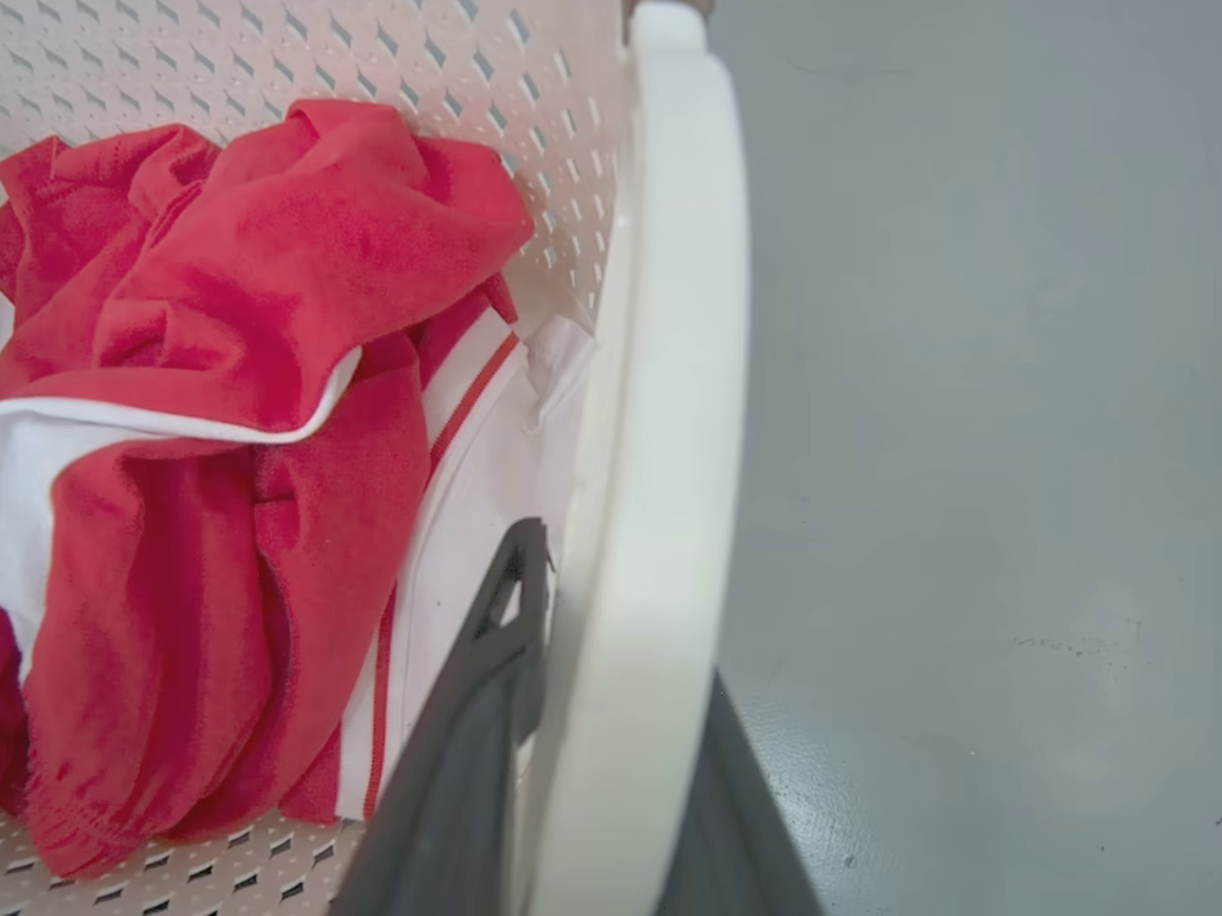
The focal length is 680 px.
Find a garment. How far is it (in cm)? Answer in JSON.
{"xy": [101, 689], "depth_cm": 14.6}
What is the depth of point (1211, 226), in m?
0.204
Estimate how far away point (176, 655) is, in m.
0.158
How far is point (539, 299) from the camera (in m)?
0.198
